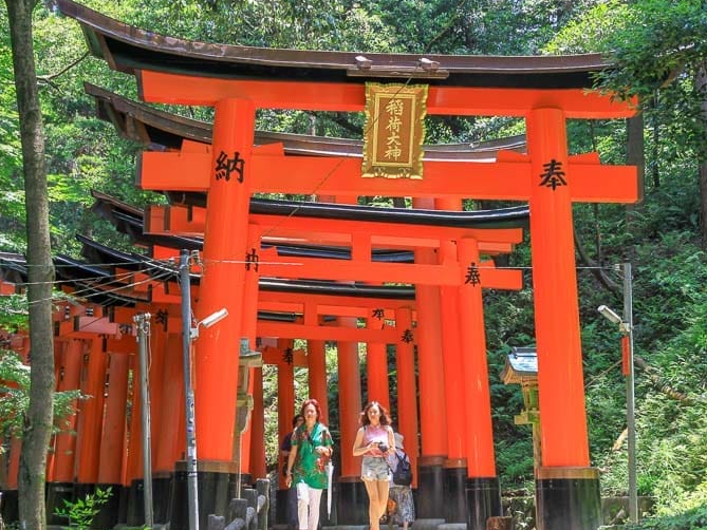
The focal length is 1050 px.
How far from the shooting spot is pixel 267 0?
1251cm

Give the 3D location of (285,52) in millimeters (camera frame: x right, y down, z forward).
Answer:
(-769, -2420, 11912)

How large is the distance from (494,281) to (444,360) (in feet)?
5.10

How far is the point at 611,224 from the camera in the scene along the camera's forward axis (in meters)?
25.2

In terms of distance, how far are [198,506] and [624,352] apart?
15.5ft

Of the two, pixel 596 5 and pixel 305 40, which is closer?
pixel 305 40

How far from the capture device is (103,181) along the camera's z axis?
27.1 metres

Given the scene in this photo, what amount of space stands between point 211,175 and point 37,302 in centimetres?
360

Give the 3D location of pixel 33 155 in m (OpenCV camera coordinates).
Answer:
(-2.81, -0.96, 9.17)

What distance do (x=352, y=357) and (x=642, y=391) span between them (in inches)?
257

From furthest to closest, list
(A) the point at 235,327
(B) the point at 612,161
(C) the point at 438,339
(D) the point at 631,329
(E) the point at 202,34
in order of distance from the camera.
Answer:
(B) the point at 612,161 → (E) the point at 202,34 → (C) the point at 438,339 → (A) the point at 235,327 → (D) the point at 631,329

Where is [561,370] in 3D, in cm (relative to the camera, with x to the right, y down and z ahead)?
(227, 115, 1140)

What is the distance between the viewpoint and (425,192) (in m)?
12.7

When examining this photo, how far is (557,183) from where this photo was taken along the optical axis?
39.3 feet

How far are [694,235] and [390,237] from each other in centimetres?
1014

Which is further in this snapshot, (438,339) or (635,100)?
(438,339)

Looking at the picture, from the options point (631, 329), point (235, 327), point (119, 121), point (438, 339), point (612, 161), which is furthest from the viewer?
point (612, 161)

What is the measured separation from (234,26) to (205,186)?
290 cm

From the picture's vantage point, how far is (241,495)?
10675mm

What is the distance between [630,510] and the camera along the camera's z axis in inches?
375

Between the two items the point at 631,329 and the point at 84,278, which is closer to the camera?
the point at 631,329

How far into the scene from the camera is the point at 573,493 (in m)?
11.0

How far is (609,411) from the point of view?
17.5 meters
